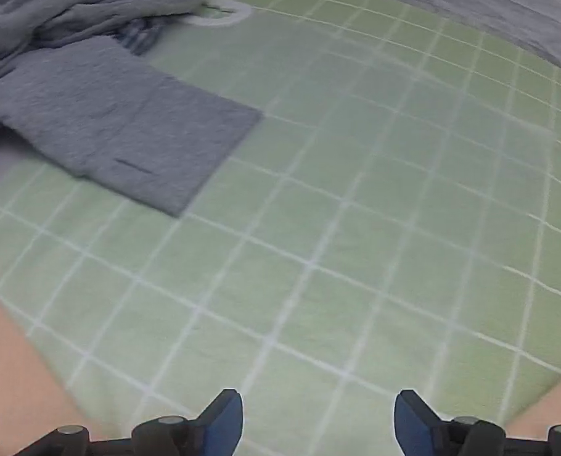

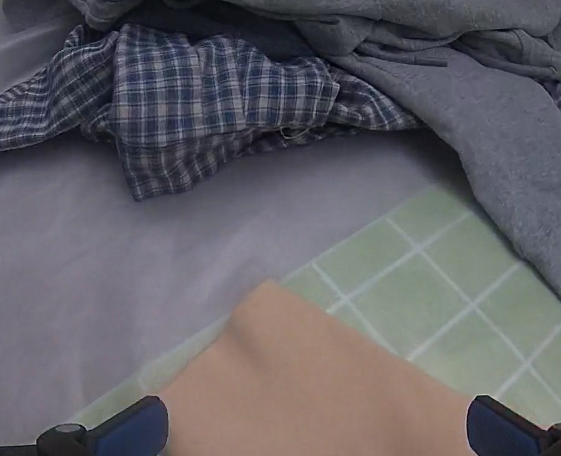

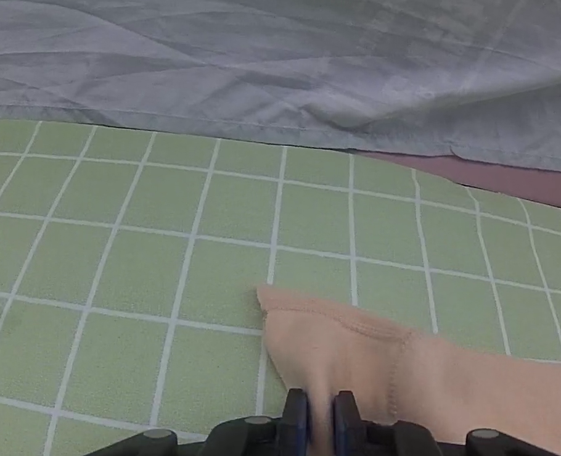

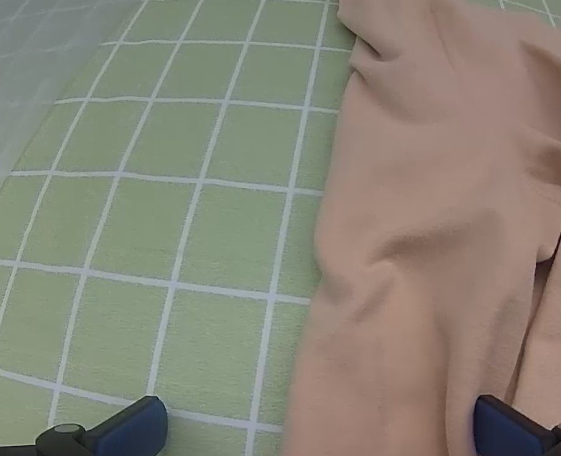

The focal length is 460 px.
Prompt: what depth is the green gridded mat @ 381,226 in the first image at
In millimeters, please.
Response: 248

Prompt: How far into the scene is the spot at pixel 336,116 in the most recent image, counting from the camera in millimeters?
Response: 207

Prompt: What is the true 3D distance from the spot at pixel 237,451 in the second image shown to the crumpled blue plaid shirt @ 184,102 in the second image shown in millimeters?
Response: 150

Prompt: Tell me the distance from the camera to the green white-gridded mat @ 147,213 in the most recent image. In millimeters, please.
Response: 185

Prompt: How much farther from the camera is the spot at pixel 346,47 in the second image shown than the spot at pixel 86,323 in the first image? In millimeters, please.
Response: 40

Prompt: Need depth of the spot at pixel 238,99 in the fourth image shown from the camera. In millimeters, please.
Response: 214

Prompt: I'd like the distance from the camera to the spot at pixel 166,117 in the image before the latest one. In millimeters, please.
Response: 261

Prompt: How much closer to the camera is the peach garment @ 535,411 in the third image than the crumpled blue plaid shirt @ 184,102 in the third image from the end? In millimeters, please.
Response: 37

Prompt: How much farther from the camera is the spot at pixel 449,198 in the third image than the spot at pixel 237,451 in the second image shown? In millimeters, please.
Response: 97

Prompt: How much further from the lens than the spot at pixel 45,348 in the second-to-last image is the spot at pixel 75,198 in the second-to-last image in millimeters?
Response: 56

